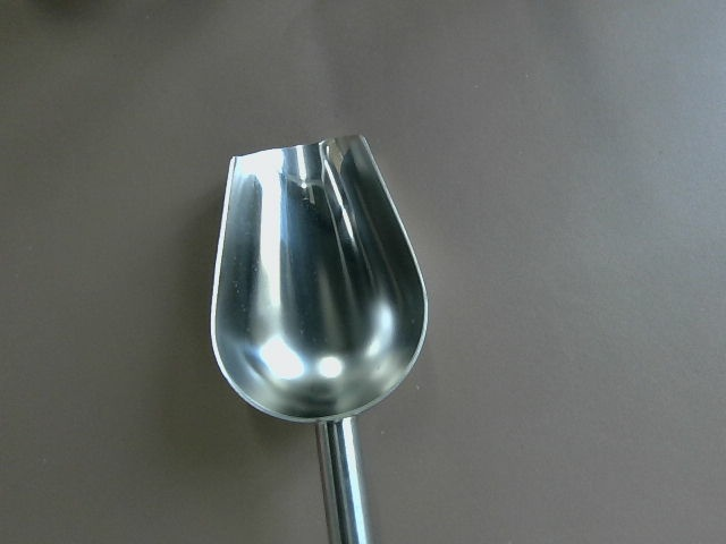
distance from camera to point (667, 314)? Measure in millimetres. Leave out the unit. 261
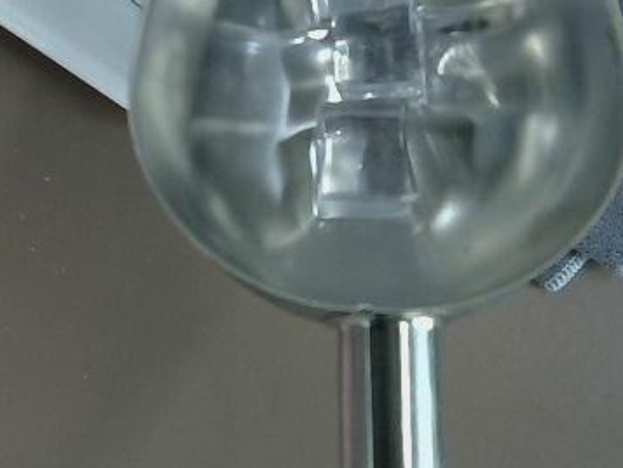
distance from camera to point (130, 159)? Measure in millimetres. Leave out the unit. 332
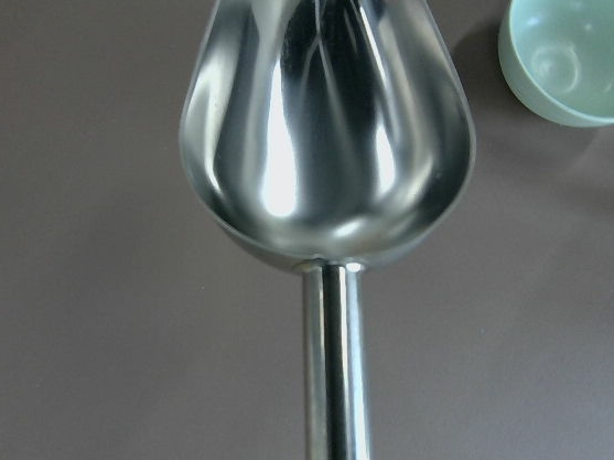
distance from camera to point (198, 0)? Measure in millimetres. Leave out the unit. 403
